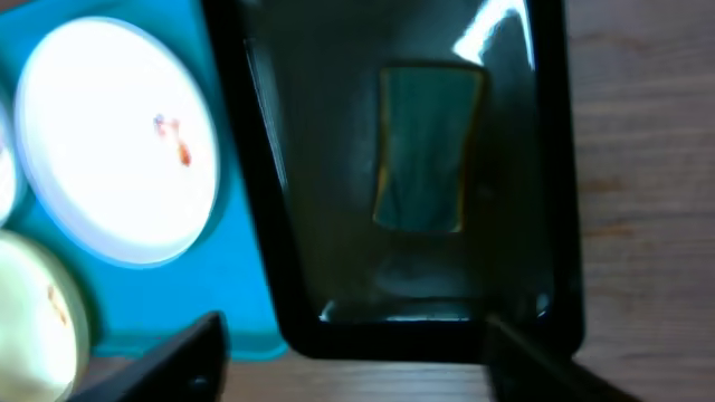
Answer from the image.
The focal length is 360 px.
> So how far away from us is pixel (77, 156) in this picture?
30.4 cm
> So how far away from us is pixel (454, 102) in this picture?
19.8 cm
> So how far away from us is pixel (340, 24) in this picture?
22.2 cm
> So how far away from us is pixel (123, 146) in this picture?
29.2 cm
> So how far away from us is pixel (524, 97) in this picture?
20.4 cm
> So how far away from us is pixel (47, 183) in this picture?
30.3 cm
